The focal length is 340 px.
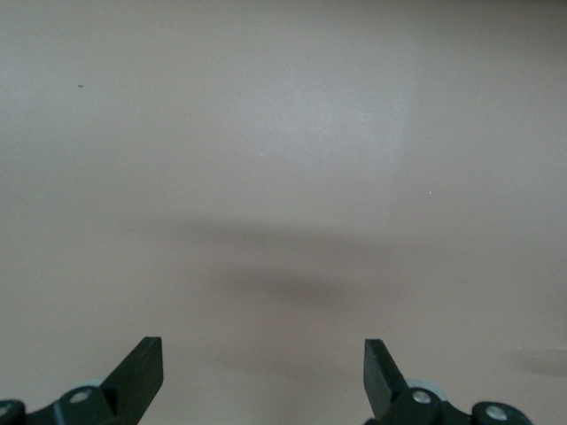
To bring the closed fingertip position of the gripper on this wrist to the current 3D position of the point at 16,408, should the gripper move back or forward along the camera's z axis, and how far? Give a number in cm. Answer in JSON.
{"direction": "back", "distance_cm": 6.6}

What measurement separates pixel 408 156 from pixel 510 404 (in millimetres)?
463

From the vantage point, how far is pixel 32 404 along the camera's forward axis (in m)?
0.627

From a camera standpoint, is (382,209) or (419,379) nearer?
(382,209)

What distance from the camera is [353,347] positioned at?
58.3 cm

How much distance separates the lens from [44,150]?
1.833 ft

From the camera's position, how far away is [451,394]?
58.8 cm

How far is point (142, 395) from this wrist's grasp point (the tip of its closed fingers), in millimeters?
56

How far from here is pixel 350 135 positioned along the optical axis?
1.746 ft

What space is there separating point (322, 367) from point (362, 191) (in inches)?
12.16

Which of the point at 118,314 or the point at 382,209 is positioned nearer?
the point at 382,209

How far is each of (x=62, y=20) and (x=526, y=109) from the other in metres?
0.723

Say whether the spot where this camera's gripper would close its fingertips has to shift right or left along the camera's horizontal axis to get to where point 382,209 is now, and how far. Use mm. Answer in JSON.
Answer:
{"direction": "right", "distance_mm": 163}

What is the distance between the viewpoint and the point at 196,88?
533 mm

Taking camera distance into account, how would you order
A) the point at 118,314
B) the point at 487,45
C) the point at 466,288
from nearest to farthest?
the point at 487,45 < the point at 466,288 < the point at 118,314

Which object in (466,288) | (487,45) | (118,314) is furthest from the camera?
(118,314)

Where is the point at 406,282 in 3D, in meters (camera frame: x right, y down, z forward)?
(0.197, 0.108, 0.562)

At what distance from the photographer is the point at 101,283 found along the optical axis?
58.9cm

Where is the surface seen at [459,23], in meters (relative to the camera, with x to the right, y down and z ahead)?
(0.254, -0.284, 0.500)

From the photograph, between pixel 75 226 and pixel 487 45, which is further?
pixel 75 226

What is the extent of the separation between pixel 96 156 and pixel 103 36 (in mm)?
185

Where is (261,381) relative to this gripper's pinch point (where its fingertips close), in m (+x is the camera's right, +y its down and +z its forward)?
(-0.033, 0.227, 0.436)

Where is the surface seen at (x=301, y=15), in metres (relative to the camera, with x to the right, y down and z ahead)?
(0.023, -0.300, 0.509)

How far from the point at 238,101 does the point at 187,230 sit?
0.224m

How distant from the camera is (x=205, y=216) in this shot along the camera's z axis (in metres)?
0.562

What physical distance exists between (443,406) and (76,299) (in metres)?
0.650

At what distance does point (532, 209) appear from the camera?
0.535 meters
